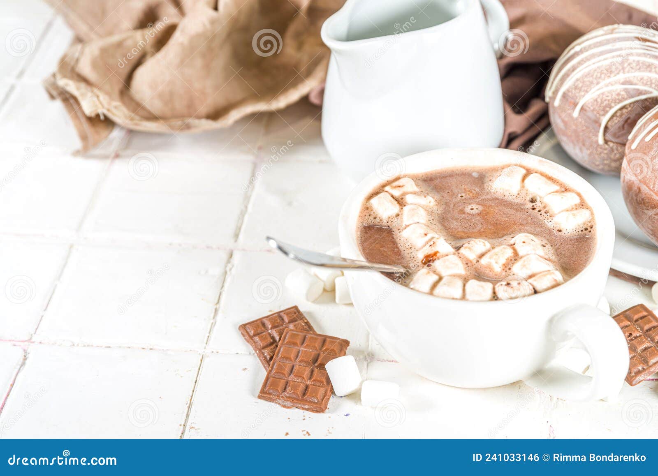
(1) Need to know how long the hot chocolate drink at 478,231 is before moving on. Measure in millimetres.
Solution: 100 millimetres
(2) Let me know whether the white ceramic mug at 495,324 exceeds 300 millimetres in width.
Solution: no
(3) What would you say the width of the milk chocolate bar piece at 302,370 is (millimetres)?
Solution: 29 millimetres
(4) What's the actual width across the mini marshmallow at 344,375 (millimetres)?
Solution: 13 millimetres
(5) What's the camera depth reading for the milk chocolate bar piece at 302,370 (millimetres)?
Solution: 466 millimetres
